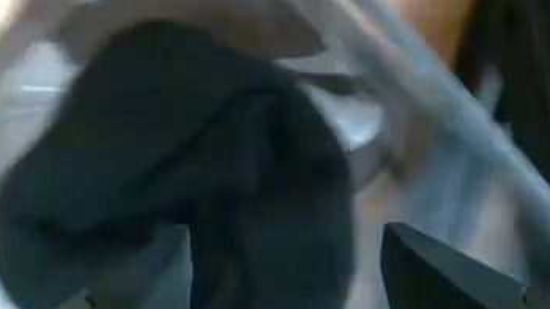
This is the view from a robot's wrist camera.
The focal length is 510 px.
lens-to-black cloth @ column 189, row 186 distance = 141 millimetres
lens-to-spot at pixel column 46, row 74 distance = 163 millimetres
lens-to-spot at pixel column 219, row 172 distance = 142 millimetres
